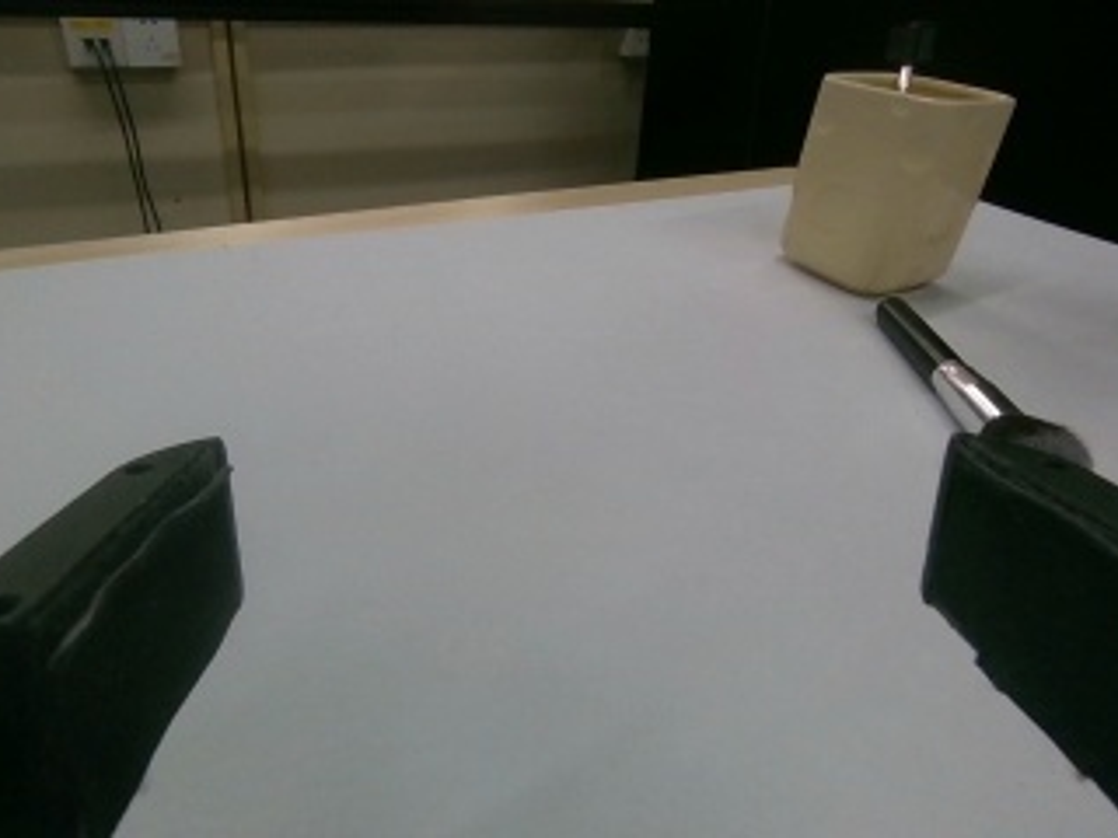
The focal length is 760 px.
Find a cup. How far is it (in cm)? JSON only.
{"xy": [899, 148], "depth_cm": 39.3}
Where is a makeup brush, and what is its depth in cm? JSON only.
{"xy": [986, 413], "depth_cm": 30.6}
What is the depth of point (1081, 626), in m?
0.073
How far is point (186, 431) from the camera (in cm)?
28.2
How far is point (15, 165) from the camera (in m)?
1.259
